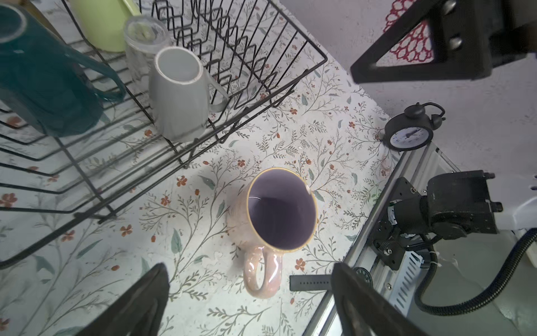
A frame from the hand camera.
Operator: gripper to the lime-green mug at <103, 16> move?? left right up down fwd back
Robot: Left by 20.3 cm, up by 14.3 cm, forward by 24.7 cm.
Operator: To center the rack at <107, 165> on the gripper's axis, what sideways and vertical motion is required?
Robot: Left by 21.0 cm, down by 3.1 cm.
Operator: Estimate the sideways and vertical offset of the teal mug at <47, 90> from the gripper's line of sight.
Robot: Left by 20.3 cm, up by 6.8 cm.
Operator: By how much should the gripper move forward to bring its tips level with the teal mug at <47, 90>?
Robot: Around 13.3 cm.
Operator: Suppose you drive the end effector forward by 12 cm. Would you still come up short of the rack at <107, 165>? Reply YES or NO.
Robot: YES.
